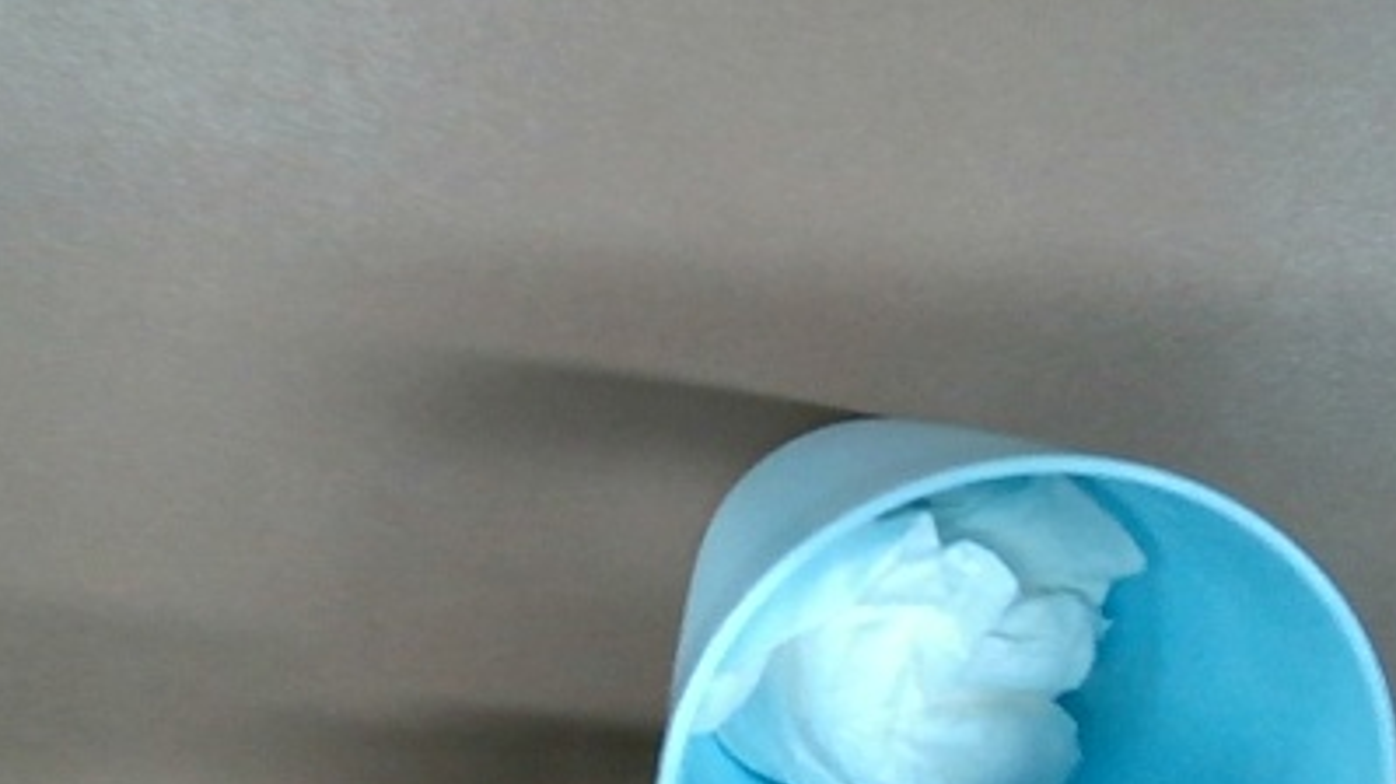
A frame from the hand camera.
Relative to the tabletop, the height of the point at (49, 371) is 0 cm.
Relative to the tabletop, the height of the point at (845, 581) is 4 cm.
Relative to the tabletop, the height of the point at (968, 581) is 4 cm.
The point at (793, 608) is 4 cm above the tabletop.
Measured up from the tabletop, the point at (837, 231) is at 0 cm.
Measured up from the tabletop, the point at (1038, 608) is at 3 cm.
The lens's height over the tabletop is 21 cm.
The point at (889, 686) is 4 cm above the tabletop.
